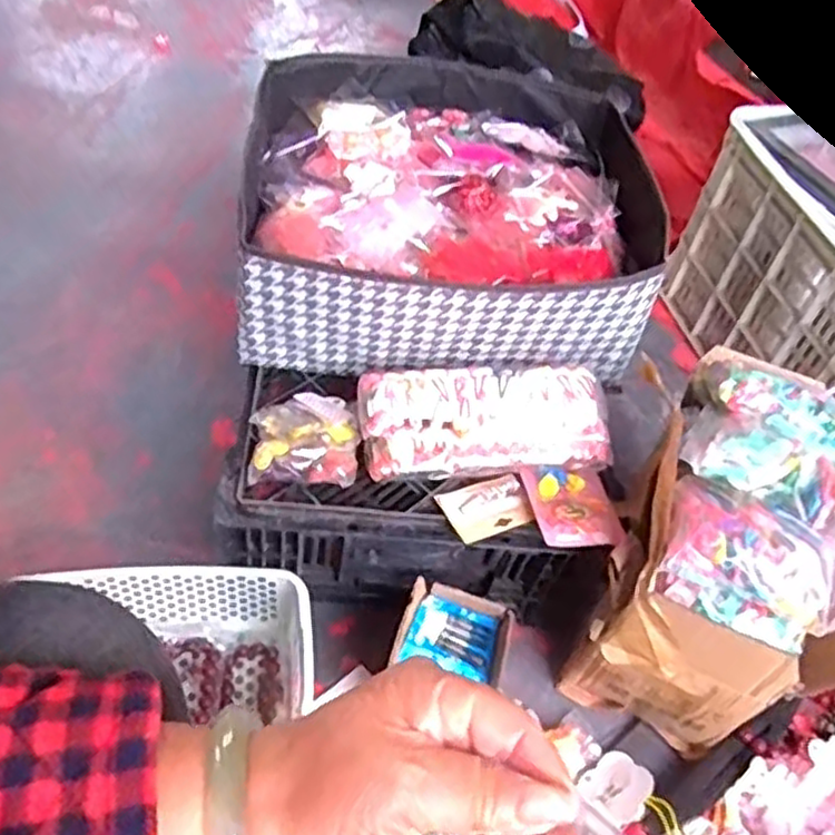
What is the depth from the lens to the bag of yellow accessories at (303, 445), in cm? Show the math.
Edges: (257, 440), (360, 440)
Real size across the line of sight ≈ 9.6 cm
Size in the image = 360 - 257 = 103 px
Focal length ≈ 790 px
Distance from the camera = focal length · real size / size in the image = 790 · 9.6 / 103 = 73.6 cm
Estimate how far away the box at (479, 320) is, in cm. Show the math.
Edges: (240, 217), (667, 217)
Real size across the line of sight ≈ 45.5 cm
Size in the image = 667 - 240 = 427 px
Distance from the camera = focal length · real size / size in the image = 790 · 45.5 / 427 = 84.2 cm
